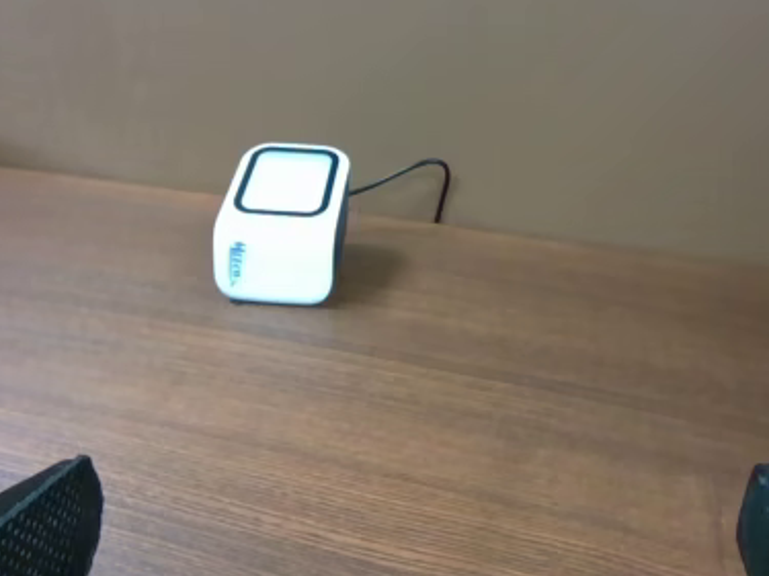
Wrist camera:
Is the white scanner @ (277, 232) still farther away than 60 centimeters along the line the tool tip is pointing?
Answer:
No
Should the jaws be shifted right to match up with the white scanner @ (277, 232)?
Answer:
No
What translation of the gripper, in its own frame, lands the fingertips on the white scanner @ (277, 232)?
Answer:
Left 10.6 centimeters / down 11.7 centimeters / forward 37.2 centimeters
